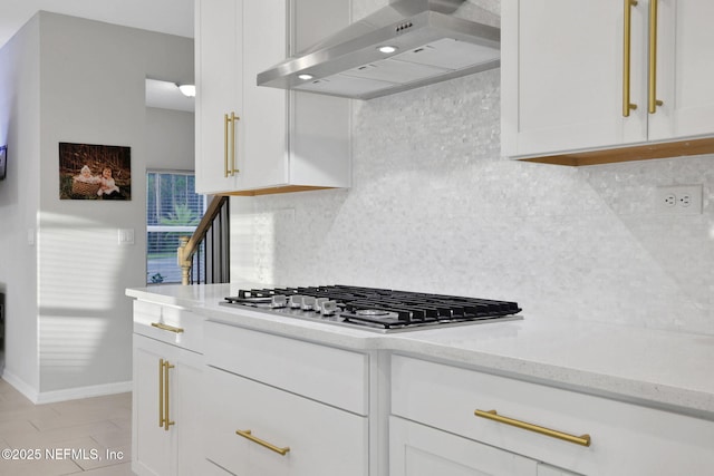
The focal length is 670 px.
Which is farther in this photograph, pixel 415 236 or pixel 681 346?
pixel 415 236

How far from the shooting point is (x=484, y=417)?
1404 mm

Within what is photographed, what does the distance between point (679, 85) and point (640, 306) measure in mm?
662

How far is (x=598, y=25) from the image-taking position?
1549 millimetres

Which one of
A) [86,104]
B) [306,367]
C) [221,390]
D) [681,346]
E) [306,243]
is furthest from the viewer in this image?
[86,104]

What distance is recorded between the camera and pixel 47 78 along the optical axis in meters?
4.72

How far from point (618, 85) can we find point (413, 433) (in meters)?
0.93

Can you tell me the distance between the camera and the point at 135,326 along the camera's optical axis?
3096mm

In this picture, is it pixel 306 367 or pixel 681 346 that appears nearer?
pixel 681 346

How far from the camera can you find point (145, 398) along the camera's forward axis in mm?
2965

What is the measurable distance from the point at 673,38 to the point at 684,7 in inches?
2.5

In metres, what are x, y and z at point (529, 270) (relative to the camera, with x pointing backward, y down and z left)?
(-2.12, 0.10, -0.55)

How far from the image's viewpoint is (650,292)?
5.89 ft

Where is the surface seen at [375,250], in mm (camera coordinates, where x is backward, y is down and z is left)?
(-2738, 50, -75)

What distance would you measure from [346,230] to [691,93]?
1704mm

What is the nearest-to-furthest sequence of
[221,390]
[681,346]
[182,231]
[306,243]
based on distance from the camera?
[681,346]
[221,390]
[306,243]
[182,231]

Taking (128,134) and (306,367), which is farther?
(128,134)

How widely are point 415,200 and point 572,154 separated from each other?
0.91 metres

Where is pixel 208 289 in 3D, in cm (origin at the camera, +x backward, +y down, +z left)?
(-309, 24, 69)

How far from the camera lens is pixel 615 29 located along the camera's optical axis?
1.51 metres

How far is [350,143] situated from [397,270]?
610mm

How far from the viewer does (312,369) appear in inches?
72.7

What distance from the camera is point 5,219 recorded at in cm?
552
